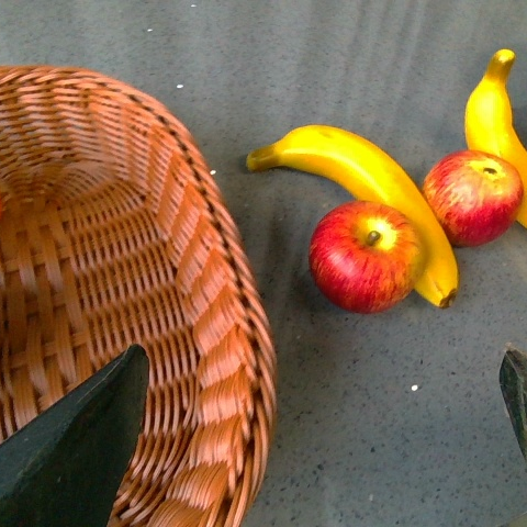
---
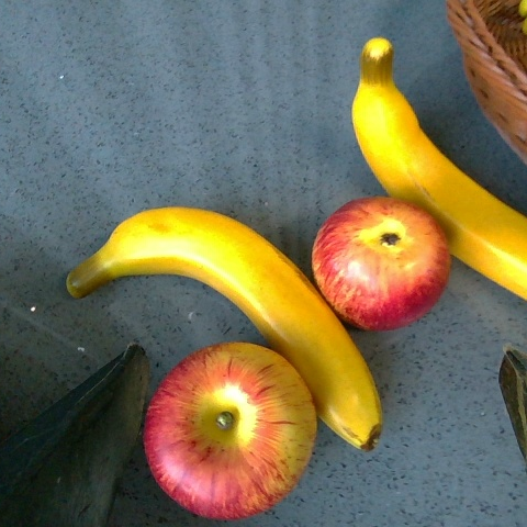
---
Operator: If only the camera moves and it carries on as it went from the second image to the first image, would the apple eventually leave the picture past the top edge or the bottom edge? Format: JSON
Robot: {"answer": "the top edge"}
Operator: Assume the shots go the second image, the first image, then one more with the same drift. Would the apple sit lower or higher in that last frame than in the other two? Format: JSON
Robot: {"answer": "higher"}
